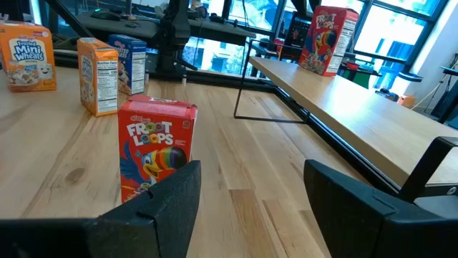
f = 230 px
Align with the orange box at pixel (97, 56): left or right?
left

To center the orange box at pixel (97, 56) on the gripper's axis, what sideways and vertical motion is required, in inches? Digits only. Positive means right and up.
(-9.3, 1.4)

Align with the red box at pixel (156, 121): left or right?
left

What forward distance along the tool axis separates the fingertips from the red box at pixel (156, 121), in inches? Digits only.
4.7

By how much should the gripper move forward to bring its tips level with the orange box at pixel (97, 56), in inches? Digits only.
12.0

